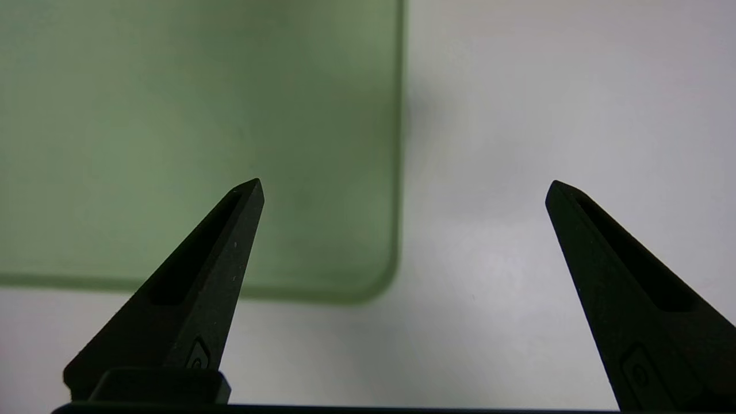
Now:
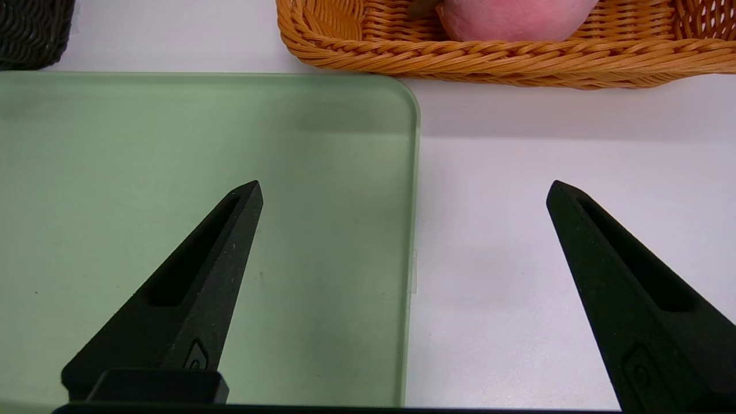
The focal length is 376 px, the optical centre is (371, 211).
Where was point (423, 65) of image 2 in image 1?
out of view
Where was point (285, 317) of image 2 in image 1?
[274, 173]
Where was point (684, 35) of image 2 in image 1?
out of view
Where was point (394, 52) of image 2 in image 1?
out of view
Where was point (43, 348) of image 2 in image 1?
[27, 218]
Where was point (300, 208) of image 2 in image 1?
[276, 48]
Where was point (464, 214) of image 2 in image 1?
[469, 45]
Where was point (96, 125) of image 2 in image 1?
out of view
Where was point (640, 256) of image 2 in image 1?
on the gripper
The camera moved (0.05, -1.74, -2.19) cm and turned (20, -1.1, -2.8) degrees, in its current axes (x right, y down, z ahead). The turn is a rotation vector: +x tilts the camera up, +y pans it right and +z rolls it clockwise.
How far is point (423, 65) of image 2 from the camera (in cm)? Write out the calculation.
Match in image 1: out of view, so can't triangulate
Depth ≈ 20.4 cm
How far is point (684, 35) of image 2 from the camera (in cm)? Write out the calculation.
Match in image 1: out of view, so can't triangulate
Depth ≈ 25.5 cm
